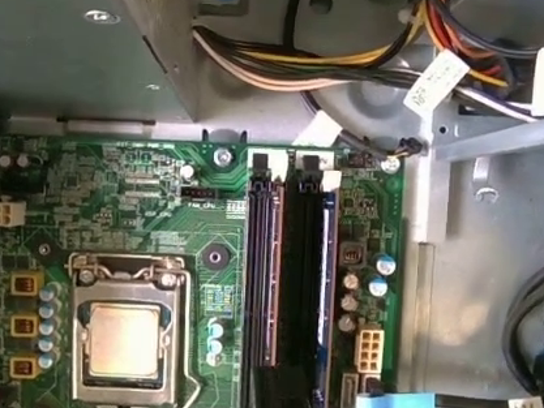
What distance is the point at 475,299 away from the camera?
24.9cm

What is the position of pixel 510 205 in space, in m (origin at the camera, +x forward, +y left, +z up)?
(0.249, -0.111, -0.001)

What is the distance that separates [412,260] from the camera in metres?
0.239

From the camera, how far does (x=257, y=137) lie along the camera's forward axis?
23.3 cm

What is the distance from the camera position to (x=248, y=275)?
219 mm

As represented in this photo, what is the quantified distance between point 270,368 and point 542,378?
14.3 cm

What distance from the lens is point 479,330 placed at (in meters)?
0.249

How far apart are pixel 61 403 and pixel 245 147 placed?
0.140 m

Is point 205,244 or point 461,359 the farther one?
point 461,359

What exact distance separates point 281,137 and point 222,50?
4.7 cm

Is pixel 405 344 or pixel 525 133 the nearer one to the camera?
pixel 525 133

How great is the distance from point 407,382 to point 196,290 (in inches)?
4.26

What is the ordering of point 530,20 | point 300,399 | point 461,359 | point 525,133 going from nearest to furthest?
point 300,399 < point 525,133 < point 530,20 < point 461,359

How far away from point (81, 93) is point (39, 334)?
0.112 meters

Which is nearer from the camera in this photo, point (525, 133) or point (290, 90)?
point (525, 133)

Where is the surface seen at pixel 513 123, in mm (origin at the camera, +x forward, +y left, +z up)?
(233, -105, 35)

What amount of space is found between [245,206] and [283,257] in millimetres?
29

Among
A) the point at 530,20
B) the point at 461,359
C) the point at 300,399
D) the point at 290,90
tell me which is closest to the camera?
the point at 300,399

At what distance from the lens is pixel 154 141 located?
8.69 inches

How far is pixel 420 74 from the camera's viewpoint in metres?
0.223

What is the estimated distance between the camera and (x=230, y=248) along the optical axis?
22.4 cm

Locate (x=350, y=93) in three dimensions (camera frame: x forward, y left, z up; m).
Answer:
(0.236, -0.035, 0.049)

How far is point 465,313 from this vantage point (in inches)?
9.79
